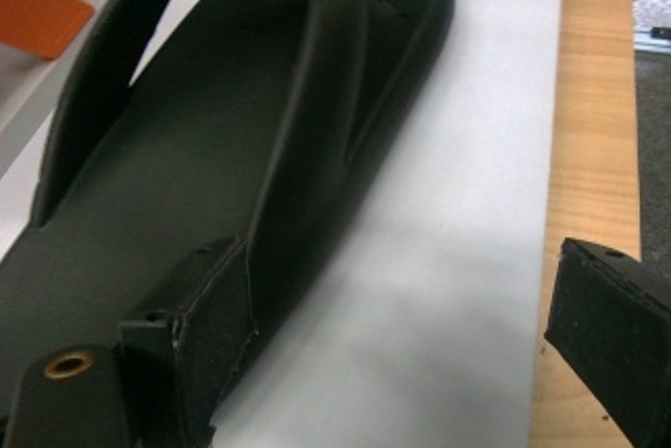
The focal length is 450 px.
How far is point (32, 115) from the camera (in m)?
0.204
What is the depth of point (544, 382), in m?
0.152
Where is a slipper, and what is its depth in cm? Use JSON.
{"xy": [217, 155], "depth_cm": 16.6}
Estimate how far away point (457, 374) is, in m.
0.142
